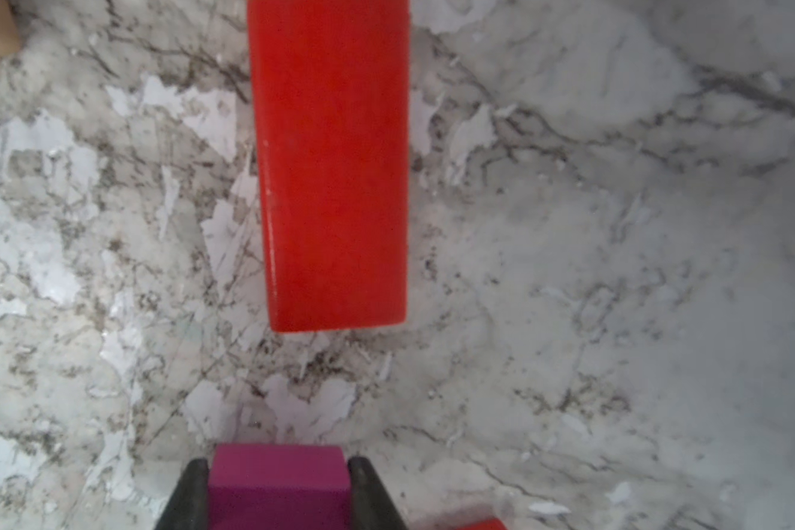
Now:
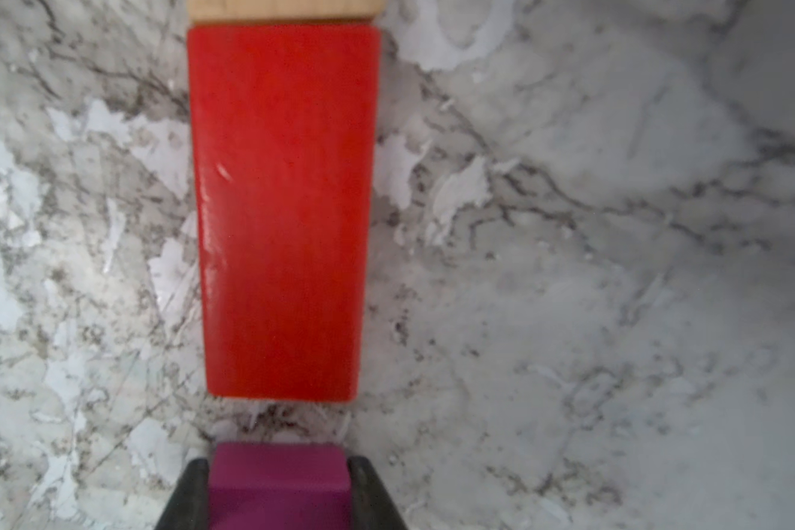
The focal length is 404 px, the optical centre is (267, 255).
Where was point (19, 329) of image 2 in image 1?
[76, 304]
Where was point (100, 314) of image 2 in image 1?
[156, 280]
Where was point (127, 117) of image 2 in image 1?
[180, 90]
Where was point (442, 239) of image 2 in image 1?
[459, 179]
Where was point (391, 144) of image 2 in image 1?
[411, 98]
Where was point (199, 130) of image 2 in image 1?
[258, 91]
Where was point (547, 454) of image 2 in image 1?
[564, 371]
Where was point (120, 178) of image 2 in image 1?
[174, 147]
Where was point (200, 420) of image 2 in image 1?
[252, 376]
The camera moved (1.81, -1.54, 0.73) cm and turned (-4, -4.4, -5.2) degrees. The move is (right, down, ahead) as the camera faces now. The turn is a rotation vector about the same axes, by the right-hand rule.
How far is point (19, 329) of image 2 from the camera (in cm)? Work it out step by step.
Match in image 1: (76, 304)
Lens distortion: small
With the camera's turn undone = (76, 304) rotated by (4, 4.4, 5.2) degrees = (111, 259)
Disparity in x = 111 - 19 = 92 px
Pixels from centre = 111 - 267 = -156 px
Depth = (focal length · move right - pixels from centre · move ahead) / disparity = (404 · 1.81 - (-156) · 0.73) / 92 = (731.24 - (-113.88)) / 92 = 845.12 / 92 = 9.2 cm
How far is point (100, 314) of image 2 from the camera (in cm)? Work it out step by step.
Match in image 1: (156, 280)
Lens distortion: small
With the camera's turn undone = (156, 280) rotated by (4, 4.4, 5.2) degrees = (188, 243)
Disparity in x = 188 - 100 = 88 px
Pixels from centre = 188 - 267 = -79 px
Depth = (focal length · move right - pixels from centre · move ahead) / disparity = (404 · 1.81 - (-79) · 0.73) / 88 = (731.24 - (-57.67)) / 88 = 788.91 / 88 = 9.0 cm
